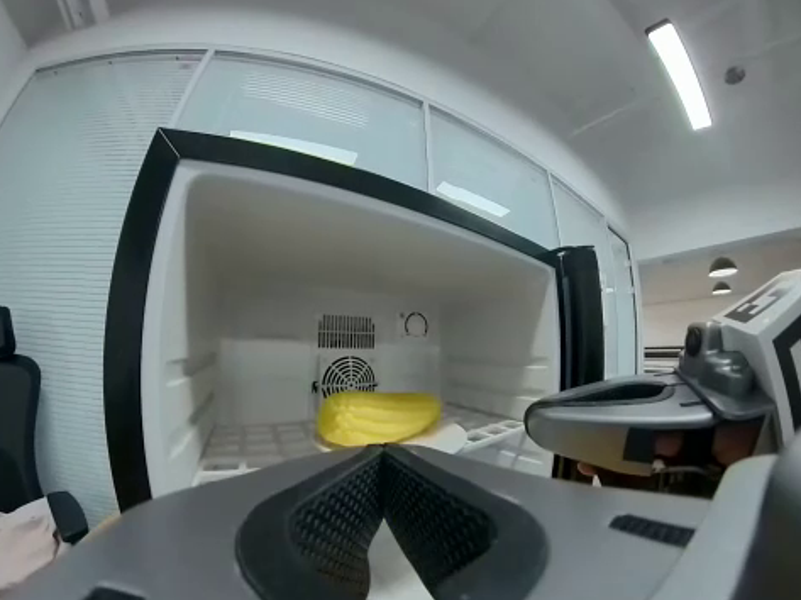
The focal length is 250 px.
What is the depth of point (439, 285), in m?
0.34
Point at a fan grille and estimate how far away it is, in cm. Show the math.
Pixel: (346, 375)
Edges: (322, 378), (372, 371)
Apparent size = sqrt((372 - 322)^2 + (378 - 371)^2) = 50 px
True size ≈ 7.5 cm
Depth = focal length * true size / apparent size = 250 * 7.5 / 50 = 37.5 cm
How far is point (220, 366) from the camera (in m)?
0.28
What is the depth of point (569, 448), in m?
0.12
